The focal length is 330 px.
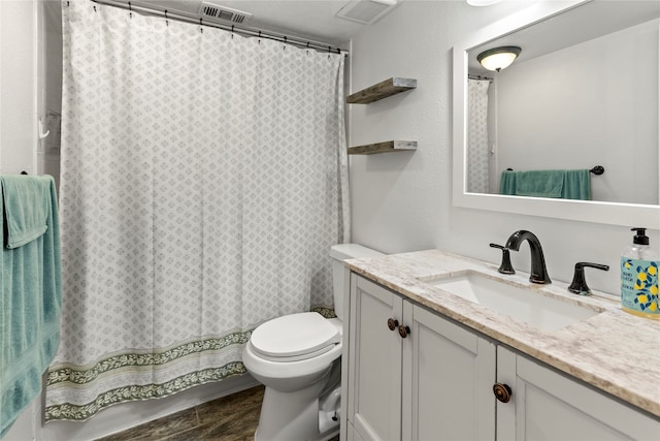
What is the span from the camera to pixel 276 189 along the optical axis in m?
2.05

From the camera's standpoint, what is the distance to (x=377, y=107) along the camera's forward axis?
2000 mm

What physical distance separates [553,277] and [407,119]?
103 centimetres

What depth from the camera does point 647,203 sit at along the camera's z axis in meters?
0.88

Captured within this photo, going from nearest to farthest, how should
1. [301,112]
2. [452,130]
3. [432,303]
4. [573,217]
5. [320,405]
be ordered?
[432,303]
[573,217]
[452,130]
[320,405]
[301,112]

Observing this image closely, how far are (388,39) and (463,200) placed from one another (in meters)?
1.11

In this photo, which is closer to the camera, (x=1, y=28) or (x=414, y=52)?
(x=1, y=28)

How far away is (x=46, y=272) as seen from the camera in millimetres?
1253

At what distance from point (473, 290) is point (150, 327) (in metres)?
1.61

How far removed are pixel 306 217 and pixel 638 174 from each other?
1.61 metres

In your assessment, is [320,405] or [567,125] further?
[320,405]

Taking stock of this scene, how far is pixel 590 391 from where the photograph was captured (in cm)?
56

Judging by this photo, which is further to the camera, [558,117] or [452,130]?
[452,130]

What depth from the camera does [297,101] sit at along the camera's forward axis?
6.90ft

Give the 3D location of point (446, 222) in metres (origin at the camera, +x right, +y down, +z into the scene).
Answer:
(0.54, 0.01, 1.52)

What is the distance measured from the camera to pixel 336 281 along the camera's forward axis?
201 cm

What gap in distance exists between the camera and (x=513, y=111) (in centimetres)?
121

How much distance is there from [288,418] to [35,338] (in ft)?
3.62

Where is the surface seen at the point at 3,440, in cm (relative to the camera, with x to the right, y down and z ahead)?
(-123, 83, 122)

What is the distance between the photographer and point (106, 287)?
1.65 meters

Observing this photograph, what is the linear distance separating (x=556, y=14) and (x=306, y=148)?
1412 mm

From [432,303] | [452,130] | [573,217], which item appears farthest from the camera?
[452,130]

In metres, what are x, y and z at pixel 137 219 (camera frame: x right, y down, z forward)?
(-1.02, -0.01, 1.72)
